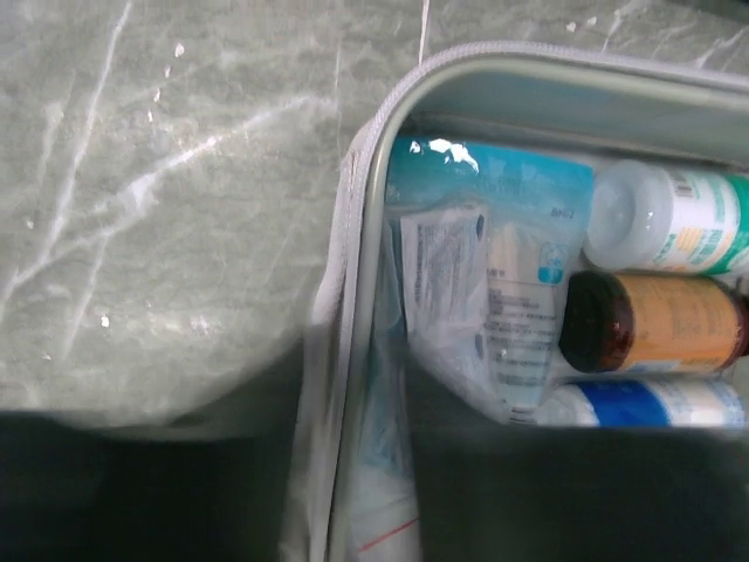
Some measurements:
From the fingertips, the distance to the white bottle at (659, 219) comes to 12.8 cm.
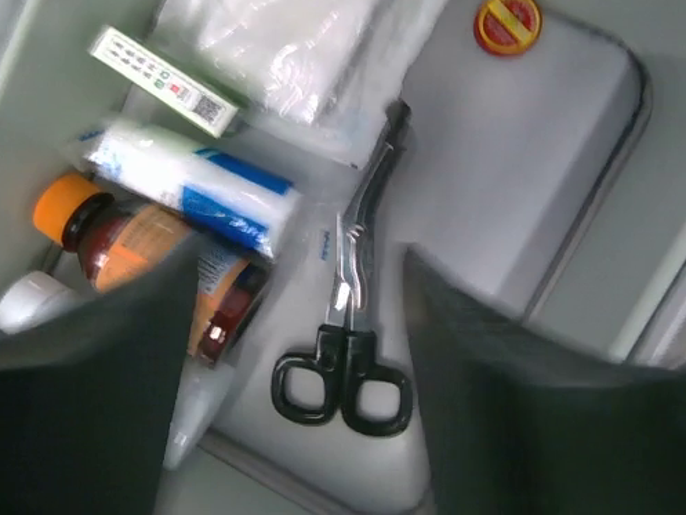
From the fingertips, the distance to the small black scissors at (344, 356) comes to 10.3 cm.
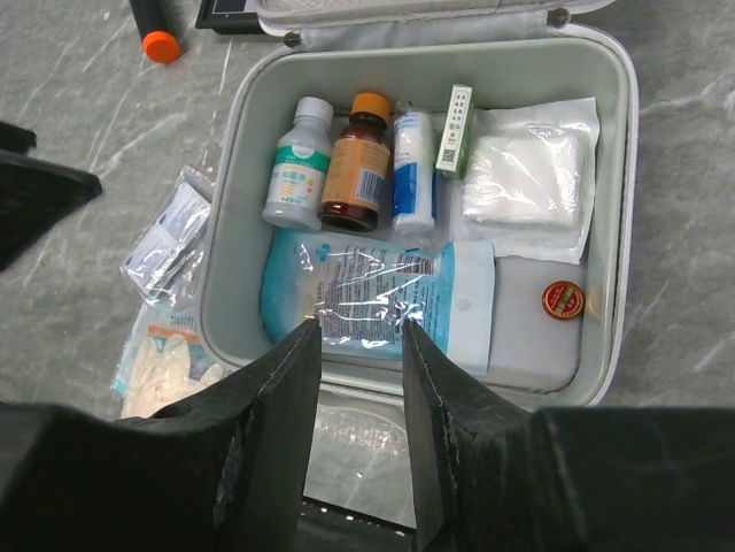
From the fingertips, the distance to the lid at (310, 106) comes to 25.0 cm.
